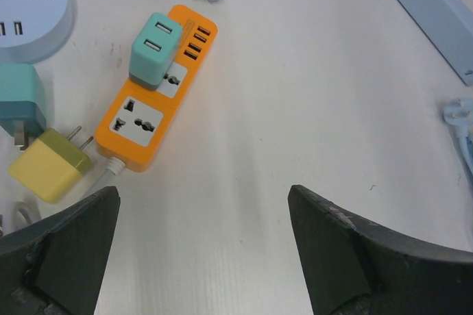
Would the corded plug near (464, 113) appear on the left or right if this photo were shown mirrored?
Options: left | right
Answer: left
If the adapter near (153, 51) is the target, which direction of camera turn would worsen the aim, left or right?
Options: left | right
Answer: right
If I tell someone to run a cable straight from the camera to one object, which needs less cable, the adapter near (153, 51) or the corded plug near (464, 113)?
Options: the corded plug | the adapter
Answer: the adapter
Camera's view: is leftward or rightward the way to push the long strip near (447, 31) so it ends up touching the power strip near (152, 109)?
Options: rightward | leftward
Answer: leftward
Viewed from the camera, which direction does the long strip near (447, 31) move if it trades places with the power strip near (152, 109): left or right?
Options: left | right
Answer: left
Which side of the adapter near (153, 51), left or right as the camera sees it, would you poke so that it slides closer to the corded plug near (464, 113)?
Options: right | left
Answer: left
